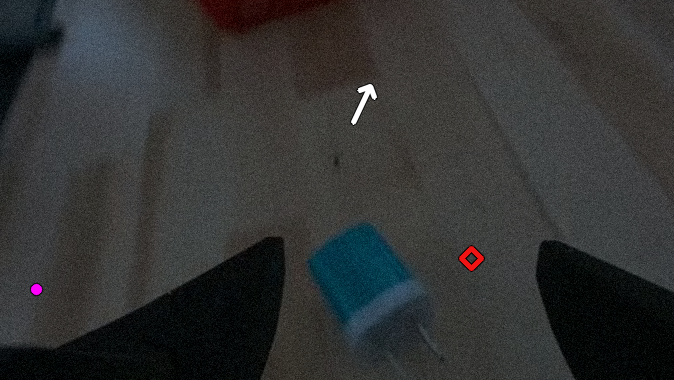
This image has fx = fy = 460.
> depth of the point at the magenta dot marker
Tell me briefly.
Roughly 21.7cm from the viewpoint.
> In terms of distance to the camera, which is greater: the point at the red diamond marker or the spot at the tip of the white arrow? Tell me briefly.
The spot at the tip of the white arrow lies farther out.
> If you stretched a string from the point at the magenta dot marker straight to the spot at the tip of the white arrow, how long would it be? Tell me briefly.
approx 18.5cm
